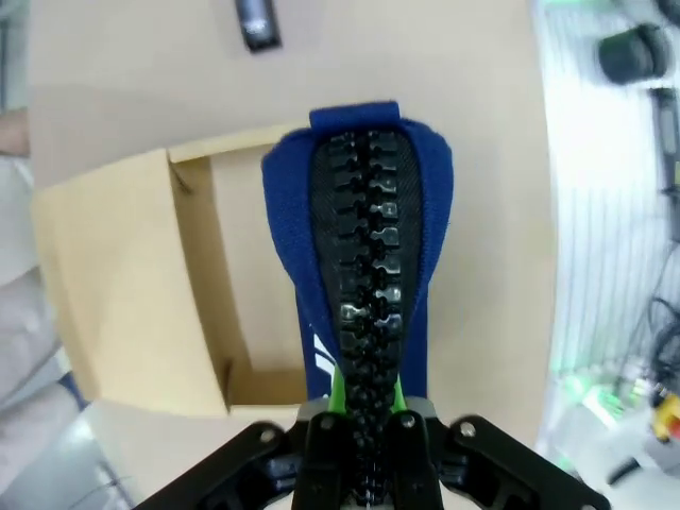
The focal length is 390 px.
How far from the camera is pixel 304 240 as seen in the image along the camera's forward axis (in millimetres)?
109

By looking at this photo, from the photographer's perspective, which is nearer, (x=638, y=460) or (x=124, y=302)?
(x=124, y=302)

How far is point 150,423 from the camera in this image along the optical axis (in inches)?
17.31

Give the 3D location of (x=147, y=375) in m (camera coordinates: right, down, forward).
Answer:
(-0.186, 0.111, 0.329)

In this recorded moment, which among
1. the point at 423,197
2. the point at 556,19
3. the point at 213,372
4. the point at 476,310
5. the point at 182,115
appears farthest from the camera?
the point at 556,19

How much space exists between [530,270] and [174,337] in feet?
1.156

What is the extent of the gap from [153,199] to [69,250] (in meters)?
0.131

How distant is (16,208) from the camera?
403 millimetres

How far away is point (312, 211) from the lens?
10.9 centimetres

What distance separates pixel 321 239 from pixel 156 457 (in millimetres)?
518

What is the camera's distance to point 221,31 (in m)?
0.324

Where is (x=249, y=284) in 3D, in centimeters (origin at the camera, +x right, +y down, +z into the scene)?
(-9.3, 2.4, 38.4)

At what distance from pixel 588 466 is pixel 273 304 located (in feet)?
1.773

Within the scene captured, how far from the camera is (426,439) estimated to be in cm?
9.3

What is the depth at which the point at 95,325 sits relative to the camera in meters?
0.332

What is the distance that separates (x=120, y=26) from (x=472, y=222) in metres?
0.434

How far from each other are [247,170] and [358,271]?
0.937 feet

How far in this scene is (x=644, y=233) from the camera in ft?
1.613

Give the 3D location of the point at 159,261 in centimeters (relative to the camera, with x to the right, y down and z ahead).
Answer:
(-14.8, 0.1, 29.3)

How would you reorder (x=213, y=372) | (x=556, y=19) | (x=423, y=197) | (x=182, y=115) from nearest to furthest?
(x=423, y=197) < (x=213, y=372) < (x=182, y=115) < (x=556, y=19)

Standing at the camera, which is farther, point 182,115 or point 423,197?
point 182,115

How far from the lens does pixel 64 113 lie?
34.4 centimetres
